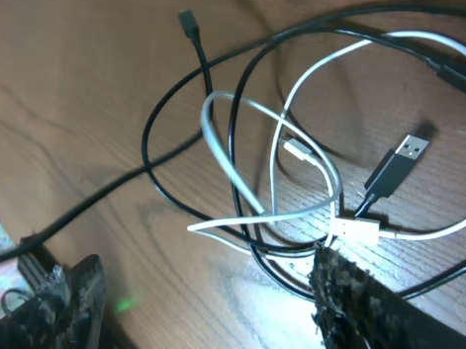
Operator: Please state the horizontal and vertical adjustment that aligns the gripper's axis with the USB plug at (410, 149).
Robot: Right by 0.119 m, up by 0.006 m
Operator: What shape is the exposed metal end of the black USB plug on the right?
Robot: Rectangular
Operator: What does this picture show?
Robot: Several black and white cables lie tangled on a brown wood-look surface, with dark gripper fingers at the bottom edge.
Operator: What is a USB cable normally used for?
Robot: Charging devices or transferring data
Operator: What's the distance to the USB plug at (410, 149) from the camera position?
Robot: 0.181 m
